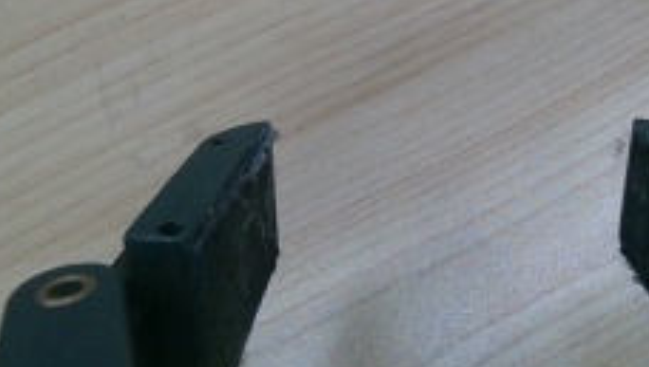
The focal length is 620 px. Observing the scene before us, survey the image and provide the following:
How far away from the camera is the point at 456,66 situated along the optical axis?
0.536 ft

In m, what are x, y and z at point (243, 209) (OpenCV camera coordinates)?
(-0.011, 0.003, 0.089)

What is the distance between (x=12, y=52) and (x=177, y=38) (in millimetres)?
54

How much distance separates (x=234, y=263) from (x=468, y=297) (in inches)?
2.71

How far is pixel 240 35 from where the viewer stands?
184 mm

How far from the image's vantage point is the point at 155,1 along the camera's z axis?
19.7cm

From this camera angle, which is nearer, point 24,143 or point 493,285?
point 493,285

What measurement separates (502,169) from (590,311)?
3.8 cm

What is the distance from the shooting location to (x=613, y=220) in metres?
0.137

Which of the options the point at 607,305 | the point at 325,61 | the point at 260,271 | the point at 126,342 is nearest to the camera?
the point at 126,342

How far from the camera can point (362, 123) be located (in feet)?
0.532

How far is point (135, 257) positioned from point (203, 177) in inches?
0.68

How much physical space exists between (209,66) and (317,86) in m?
0.034

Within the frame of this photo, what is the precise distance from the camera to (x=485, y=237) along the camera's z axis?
0.465 ft

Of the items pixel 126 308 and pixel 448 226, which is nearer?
pixel 126 308

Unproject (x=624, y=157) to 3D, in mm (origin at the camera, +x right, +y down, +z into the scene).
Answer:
(72, -6, 142)

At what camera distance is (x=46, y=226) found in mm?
170

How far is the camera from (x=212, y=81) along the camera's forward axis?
0.586 feet

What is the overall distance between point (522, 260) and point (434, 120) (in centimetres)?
4.2

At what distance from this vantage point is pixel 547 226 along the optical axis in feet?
0.457

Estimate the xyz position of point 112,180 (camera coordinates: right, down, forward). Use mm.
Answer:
(-56, -1, 171)

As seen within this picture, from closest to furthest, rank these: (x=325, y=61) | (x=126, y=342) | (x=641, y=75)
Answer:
(x=126, y=342) → (x=641, y=75) → (x=325, y=61)

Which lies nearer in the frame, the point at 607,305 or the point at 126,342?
the point at 126,342
